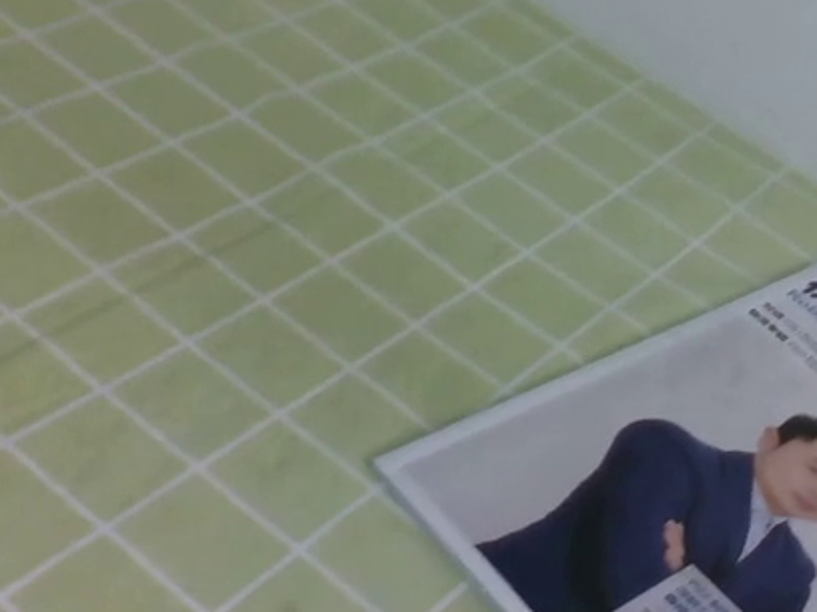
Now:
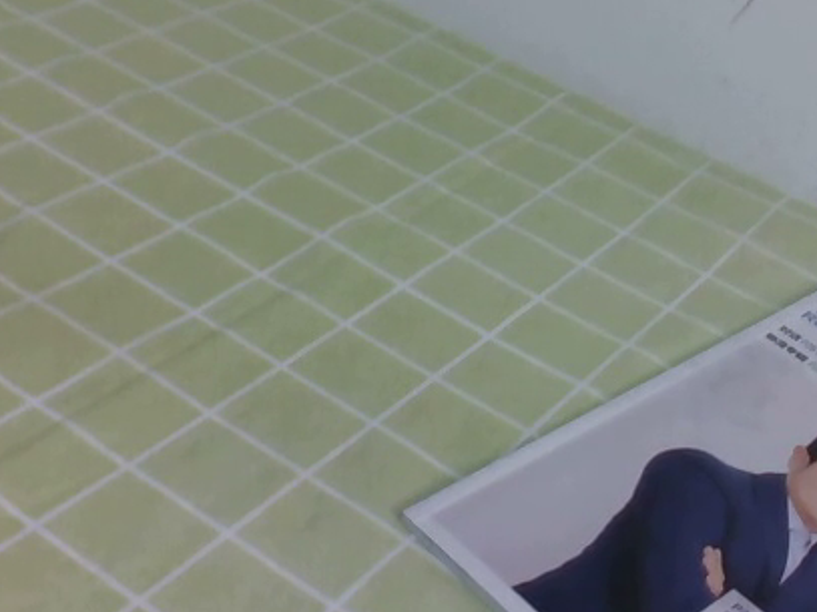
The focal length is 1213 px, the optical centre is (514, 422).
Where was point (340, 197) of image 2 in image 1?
[337, 127]
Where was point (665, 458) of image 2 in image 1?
[637, 428]
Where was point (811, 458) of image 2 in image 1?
[781, 440]
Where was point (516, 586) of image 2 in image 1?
[479, 545]
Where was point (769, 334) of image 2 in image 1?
[753, 309]
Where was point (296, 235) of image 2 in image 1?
[289, 163]
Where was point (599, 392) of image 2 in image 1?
[577, 354]
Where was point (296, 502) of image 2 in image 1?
[269, 441]
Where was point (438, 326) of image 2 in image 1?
[425, 271]
